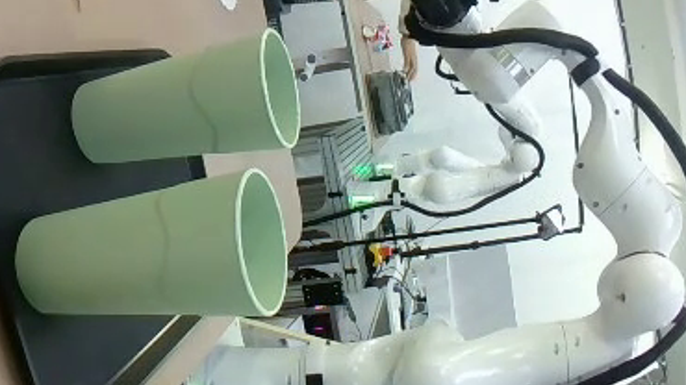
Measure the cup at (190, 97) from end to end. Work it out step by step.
Actual size ~ 16.4 cm
Edge pixels: (73, 110), (296, 86)
Apparent size = sqrt((296 - 73)**2 + (110 - 86)**2) = 224 px
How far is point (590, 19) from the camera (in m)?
3.14
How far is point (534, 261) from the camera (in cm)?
336.0
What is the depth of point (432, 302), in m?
2.76
